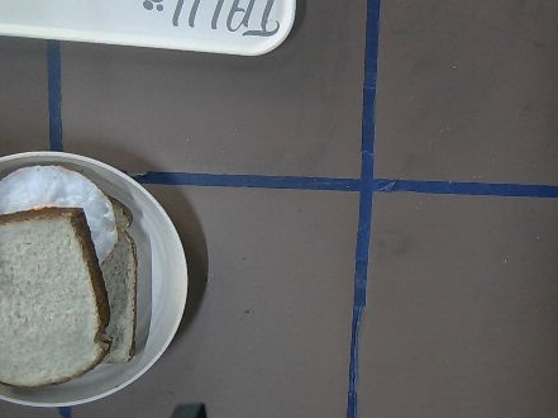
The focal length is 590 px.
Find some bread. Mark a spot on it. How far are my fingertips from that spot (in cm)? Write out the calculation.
Where the fingertips would meet: at (382, 413), depth ≈ 16.0 cm
Bread: at (23, 270), depth ≈ 43.0 cm
Ahead = object depth − fingertip depth = 43.0 − 16.0 = 27.0 cm
Right of the fingertips ≈ -24.3 cm
Down from the fingertips ≈ -0.7 cm
Straight-line distance = √(ahead² + right² + down²) = √(27.0² + (-24.3)² + (-0.7)²) = 36.3 cm
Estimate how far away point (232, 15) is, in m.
0.44
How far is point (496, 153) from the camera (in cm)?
46.9
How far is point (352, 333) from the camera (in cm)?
49.2
